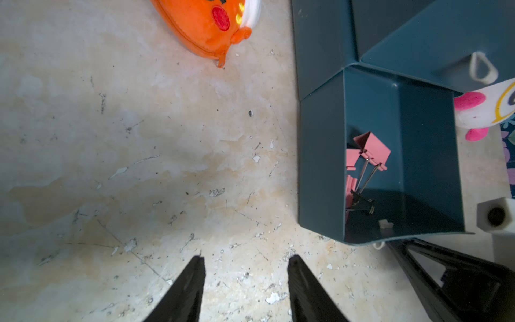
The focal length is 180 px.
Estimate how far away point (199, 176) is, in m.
0.17
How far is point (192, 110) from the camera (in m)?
0.17
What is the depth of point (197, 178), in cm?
16.6
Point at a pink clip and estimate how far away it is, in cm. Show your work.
Pixel: (374, 150)
Endpoints: (358, 136), (385, 162)
Size in pixels = sqrt((385 - 358)^2 + (162 - 136)^2) = 37 px
Actual size: about 4.8 cm
Distance = focal length * actual size / size in pixels = 180 * 4.8 / 37 = 23.4 cm
